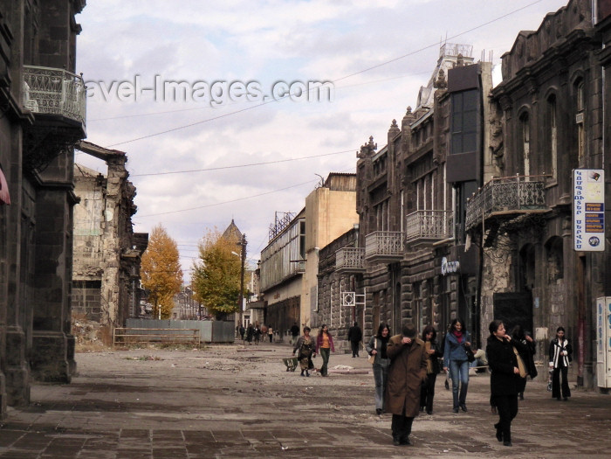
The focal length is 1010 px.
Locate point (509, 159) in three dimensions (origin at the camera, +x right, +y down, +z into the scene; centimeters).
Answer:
(637, -218, 3162)

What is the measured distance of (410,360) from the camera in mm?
13117

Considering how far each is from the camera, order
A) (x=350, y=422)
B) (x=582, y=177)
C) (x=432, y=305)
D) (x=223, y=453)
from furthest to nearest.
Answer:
(x=432, y=305) > (x=582, y=177) > (x=350, y=422) > (x=223, y=453)

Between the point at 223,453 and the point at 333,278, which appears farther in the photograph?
the point at 333,278

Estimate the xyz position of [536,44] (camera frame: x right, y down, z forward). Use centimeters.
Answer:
(667, -535, 2922)

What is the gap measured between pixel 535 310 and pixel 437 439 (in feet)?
54.0

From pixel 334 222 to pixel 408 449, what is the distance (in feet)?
189

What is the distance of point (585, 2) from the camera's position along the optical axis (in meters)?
25.5

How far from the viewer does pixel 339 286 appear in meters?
58.9

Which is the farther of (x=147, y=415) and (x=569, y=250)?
(x=569, y=250)

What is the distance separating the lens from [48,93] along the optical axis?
19.4m

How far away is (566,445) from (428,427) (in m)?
2.71

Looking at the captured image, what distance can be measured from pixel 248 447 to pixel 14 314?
6.77 m

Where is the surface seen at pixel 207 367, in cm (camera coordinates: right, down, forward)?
(-337, 473, 3472)

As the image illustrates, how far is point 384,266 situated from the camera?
47969 millimetres

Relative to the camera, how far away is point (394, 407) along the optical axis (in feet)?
41.7

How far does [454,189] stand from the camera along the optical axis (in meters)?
36.3

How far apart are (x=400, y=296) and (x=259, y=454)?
33.6 meters

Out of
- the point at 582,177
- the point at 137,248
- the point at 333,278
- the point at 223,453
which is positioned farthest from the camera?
the point at 137,248

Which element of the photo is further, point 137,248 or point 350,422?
point 137,248

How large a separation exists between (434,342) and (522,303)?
11.8 meters

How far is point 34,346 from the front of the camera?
2270cm

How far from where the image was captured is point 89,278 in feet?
175
